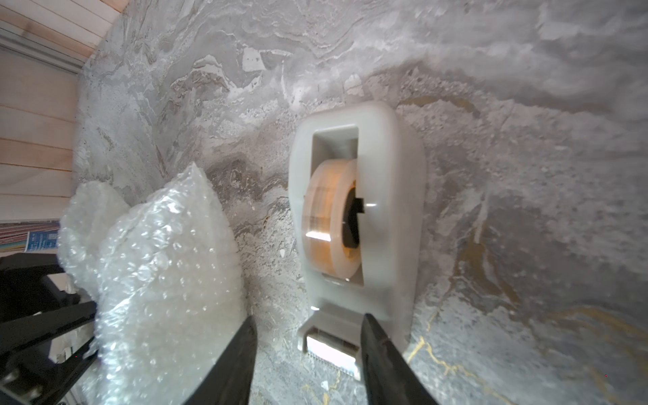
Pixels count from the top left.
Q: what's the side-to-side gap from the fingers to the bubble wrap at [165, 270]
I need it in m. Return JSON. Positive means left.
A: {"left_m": 0.080}
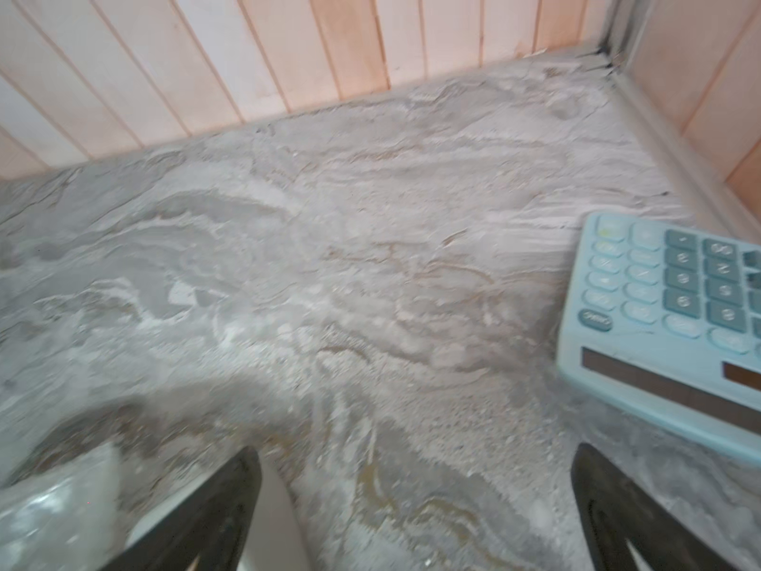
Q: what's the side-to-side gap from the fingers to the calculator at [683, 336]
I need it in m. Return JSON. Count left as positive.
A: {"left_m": -0.146}
